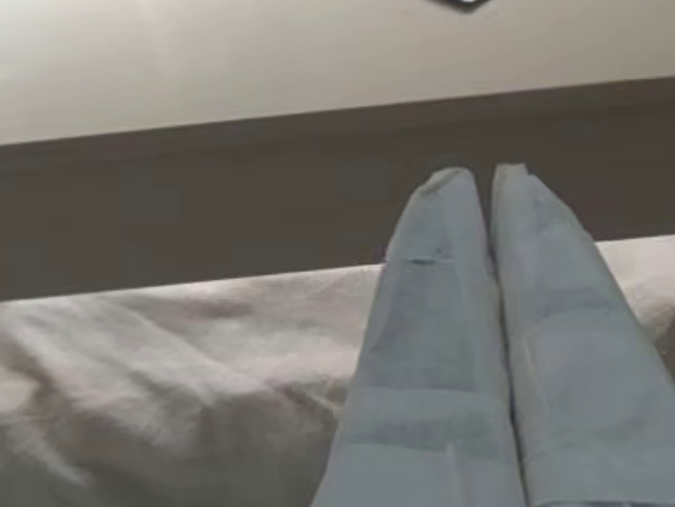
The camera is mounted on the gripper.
The distance between the camera and the point at (349, 26) comes out to 0.610 m.
The distance between the camera and the point at (110, 488) comes out to 0.883 m.
The distance between the camera and the point at (170, 415) comes out to 0.869 m.
The distance between the camera and the point at (234, 348) comes out to 0.883 m.
The distance between the camera and the point at (203, 188) comes out to 0.573 m.
The distance between the camera and the point at (272, 315) comes out to 0.891 m.
The range from the camera to the point at (452, 74) is 0.556 m.
